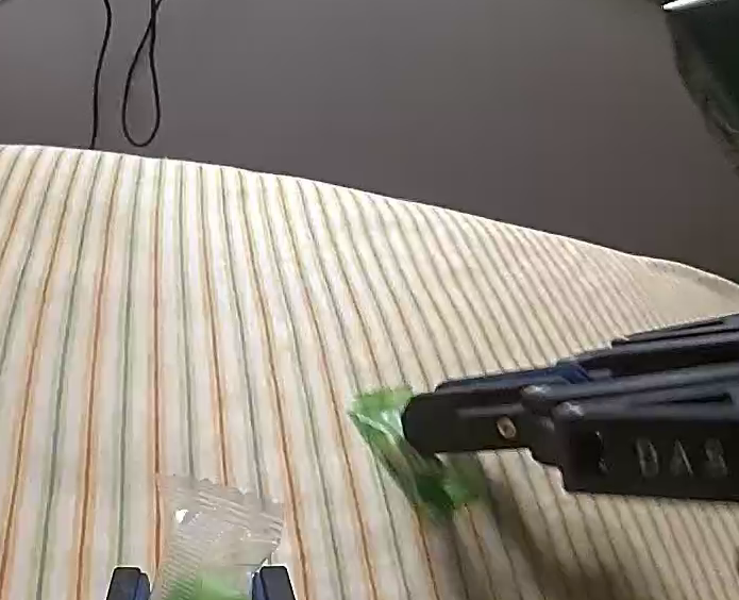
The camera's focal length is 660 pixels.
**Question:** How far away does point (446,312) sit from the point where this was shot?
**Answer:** 27.4 cm

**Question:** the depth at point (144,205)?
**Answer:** 25.7 cm

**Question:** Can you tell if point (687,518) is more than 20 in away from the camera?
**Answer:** No

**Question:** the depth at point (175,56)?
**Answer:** 56.1 cm

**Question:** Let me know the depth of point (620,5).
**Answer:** 62.6 cm

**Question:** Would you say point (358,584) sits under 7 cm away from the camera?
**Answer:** No

